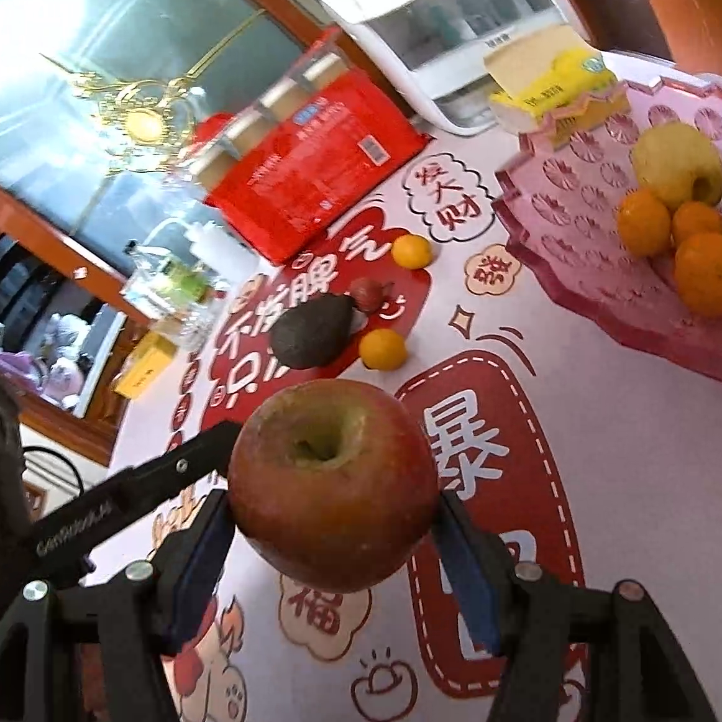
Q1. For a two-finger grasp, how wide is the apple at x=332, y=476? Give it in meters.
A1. ~0.060 meters

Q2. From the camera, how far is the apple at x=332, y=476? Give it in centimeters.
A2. ~9.4 centimeters

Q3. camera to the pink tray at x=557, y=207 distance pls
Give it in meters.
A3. ~0.192 meters

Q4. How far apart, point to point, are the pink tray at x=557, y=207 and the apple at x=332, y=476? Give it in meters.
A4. ~0.225 meters

